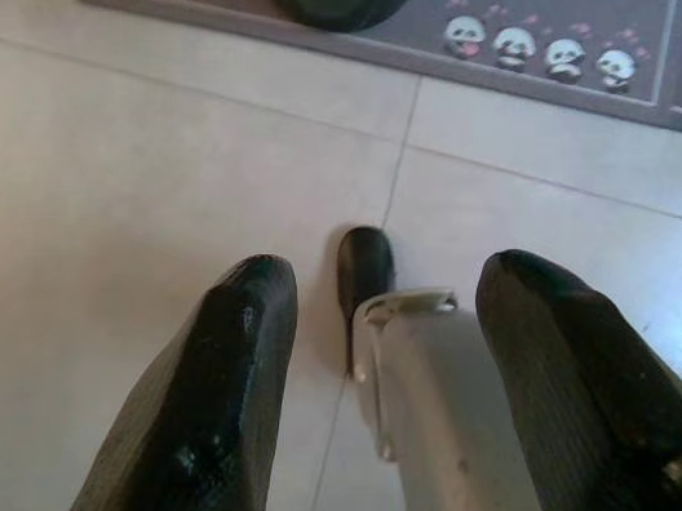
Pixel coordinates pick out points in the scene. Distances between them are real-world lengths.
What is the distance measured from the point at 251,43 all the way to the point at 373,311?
39.5 centimetres

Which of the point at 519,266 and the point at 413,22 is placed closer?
the point at 519,266

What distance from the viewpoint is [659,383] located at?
0.201 ft

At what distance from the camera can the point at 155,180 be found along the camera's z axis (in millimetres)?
631

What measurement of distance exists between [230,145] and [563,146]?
41.0 centimetres

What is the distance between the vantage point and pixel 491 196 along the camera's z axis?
64.0 cm

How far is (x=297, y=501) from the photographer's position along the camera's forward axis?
0.655 m

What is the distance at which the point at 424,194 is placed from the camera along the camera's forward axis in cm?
63.9

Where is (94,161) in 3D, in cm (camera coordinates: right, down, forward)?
(-29.6, -11.3, 63.0)

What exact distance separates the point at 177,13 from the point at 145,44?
0.054 m

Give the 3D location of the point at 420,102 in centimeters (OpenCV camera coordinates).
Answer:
(9.7, -18.7, 63.2)

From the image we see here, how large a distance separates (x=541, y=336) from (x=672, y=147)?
2.307 ft

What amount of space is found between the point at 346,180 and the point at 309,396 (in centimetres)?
26.9

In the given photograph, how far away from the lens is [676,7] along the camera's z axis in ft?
2.061

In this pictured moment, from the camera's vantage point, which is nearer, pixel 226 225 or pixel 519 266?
pixel 519 266

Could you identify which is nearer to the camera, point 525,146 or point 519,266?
point 519,266

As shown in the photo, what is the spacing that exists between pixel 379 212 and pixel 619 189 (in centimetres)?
30.5

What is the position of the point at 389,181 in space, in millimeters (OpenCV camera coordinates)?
(59, -91, 637)

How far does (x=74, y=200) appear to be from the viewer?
24.90 inches

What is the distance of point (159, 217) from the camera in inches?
24.94

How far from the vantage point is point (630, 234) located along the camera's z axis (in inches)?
25.50
